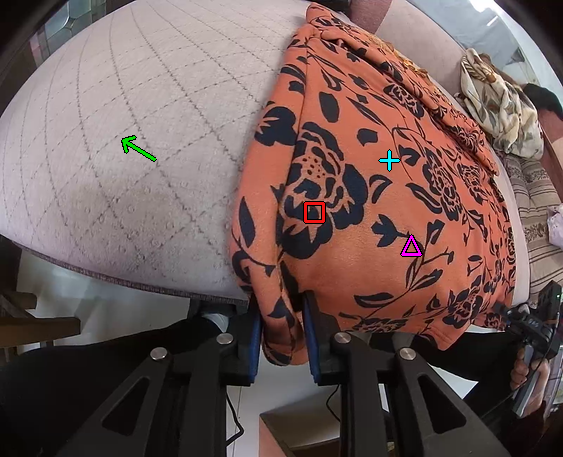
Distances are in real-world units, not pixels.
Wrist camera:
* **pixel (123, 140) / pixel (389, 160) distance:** 176 millimeters
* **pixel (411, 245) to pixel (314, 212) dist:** 79 millimeters
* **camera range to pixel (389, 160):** 134 millimeters
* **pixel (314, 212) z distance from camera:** 110 millimeters
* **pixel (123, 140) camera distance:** 90 millimeters
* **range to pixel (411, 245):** 131 millimeters
